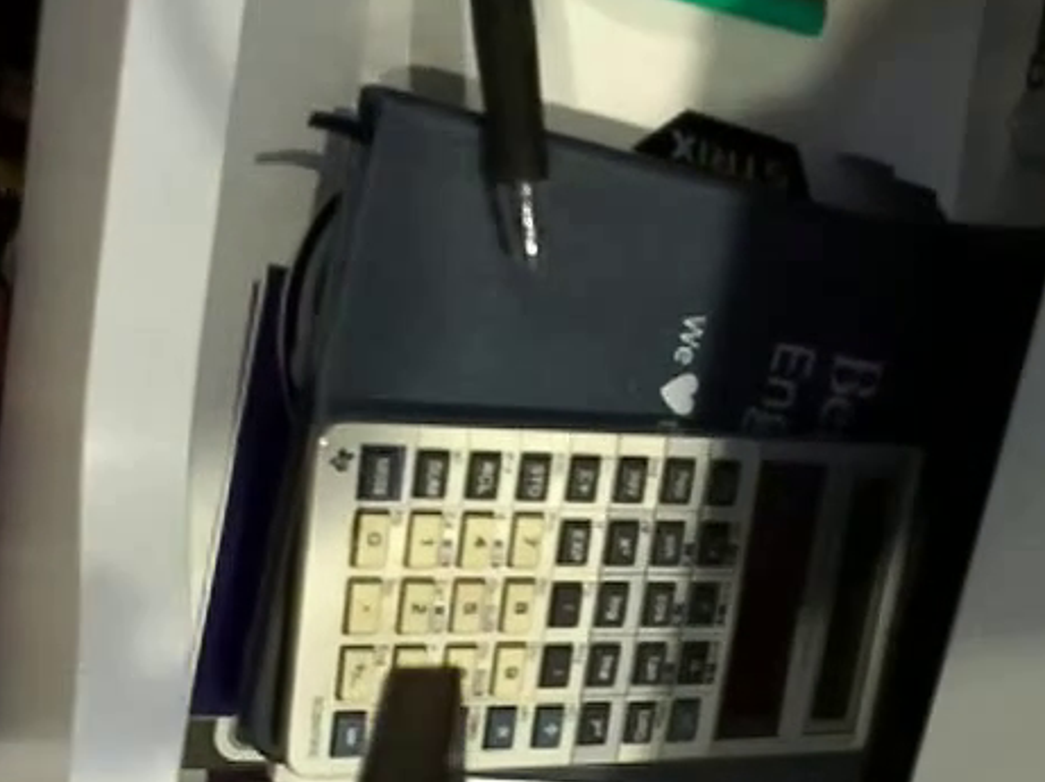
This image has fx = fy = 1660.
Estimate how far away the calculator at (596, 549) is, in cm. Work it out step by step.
Physical size ~ 7.0 cm
Opposite edges: (588, 764), (601, 434)
Apparent size = sqrt((601 - 588)**2 + (764 - 434)**2) = 330 px
Depth = focal length * physical size / apparent size = 1660 * 7.0 / 330 = 35.2 cm
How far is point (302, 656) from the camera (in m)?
0.309
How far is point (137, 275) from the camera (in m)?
0.242
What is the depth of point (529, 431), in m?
0.314
